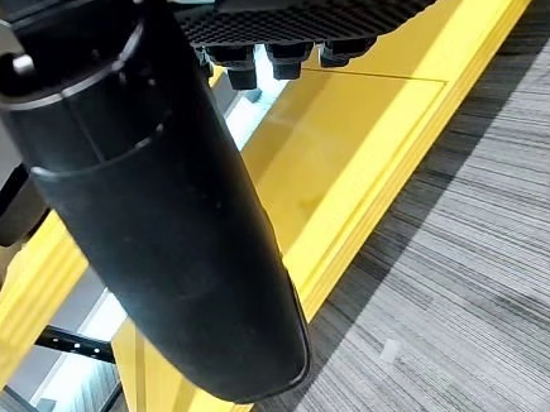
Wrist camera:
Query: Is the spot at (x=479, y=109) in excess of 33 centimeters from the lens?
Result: yes
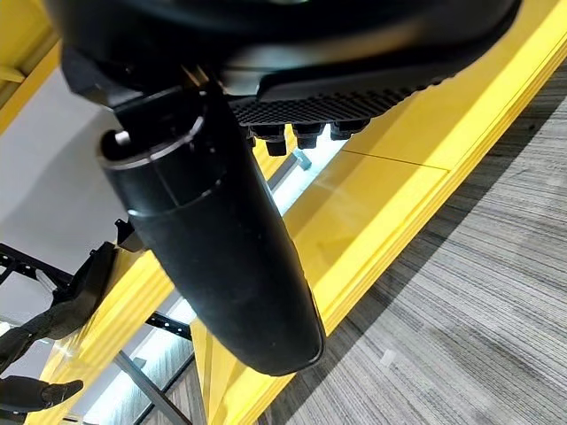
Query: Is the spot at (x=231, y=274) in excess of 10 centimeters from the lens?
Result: no
